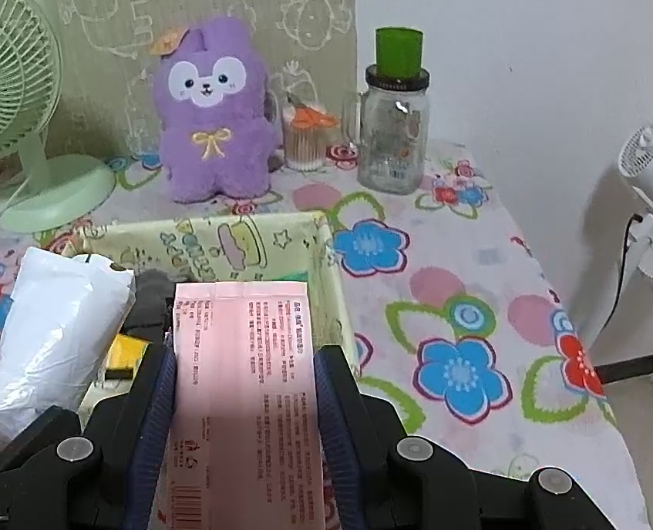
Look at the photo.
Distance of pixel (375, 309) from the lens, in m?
0.412 meters
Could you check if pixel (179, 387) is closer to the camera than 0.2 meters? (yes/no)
yes
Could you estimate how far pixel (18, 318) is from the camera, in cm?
11.6 centimeters
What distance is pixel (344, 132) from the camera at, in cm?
60.8 centimeters
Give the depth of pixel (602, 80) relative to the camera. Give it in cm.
62.0 centimeters
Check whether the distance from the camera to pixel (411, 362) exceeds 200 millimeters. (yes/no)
yes
